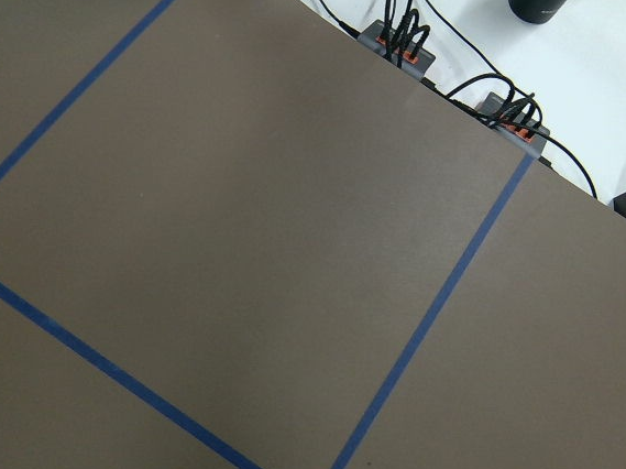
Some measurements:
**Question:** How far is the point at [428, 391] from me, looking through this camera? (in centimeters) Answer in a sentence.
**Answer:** The camera is separated from the point at [428, 391] by 45.0cm.

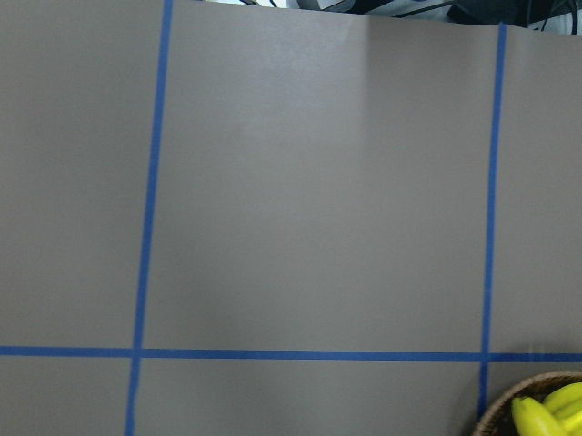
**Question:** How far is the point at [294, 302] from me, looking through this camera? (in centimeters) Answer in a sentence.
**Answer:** The camera is separated from the point at [294, 302] by 47.6cm.

